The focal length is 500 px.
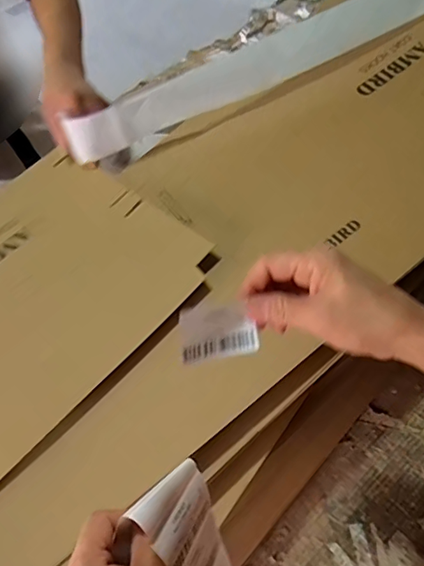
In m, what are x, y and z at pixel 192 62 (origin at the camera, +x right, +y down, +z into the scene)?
(-0.040, -0.452, 1.016)

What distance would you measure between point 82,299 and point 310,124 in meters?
0.36

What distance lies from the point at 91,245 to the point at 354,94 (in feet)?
1.30

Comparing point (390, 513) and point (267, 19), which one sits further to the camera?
point (267, 19)

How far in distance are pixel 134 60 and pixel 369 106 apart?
1670 millimetres

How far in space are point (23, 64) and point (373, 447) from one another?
757 mm

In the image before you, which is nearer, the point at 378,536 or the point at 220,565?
the point at 220,565

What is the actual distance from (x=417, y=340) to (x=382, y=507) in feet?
1.20

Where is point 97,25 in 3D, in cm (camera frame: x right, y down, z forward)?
(-47.3, -106.4, 206.8)

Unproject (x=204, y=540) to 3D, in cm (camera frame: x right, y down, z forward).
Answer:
(-0.5, 18.8, 36.9)

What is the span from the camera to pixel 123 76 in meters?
2.08

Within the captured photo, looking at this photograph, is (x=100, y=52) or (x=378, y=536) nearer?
(x=378, y=536)

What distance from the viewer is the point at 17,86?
0.80 m

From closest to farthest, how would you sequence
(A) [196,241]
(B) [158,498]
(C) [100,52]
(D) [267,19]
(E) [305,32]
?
(B) [158,498]
(A) [196,241]
(E) [305,32]
(D) [267,19]
(C) [100,52]

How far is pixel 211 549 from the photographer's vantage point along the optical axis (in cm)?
37.5

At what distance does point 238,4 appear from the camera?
6.561ft

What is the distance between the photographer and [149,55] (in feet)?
6.83

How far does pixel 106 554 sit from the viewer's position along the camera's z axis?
0.31 meters

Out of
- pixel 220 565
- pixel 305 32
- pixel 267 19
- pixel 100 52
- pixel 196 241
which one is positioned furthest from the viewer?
pixel 100 52

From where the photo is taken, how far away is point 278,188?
0.61 meters

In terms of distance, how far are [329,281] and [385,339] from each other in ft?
0.18

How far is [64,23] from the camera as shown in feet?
2.20

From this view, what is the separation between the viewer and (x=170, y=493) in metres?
0.34
